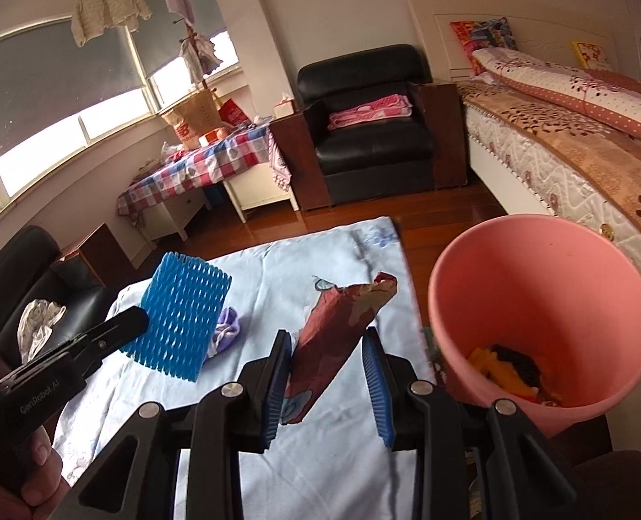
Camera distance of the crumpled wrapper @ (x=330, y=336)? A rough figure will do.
112 mm.
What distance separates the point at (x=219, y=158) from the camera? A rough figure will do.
1391 mm.
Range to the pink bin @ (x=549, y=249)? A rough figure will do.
242 mm.
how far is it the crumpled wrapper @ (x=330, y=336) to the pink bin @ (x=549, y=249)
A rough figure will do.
290 mm.
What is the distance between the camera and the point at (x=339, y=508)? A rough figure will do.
132 mm.
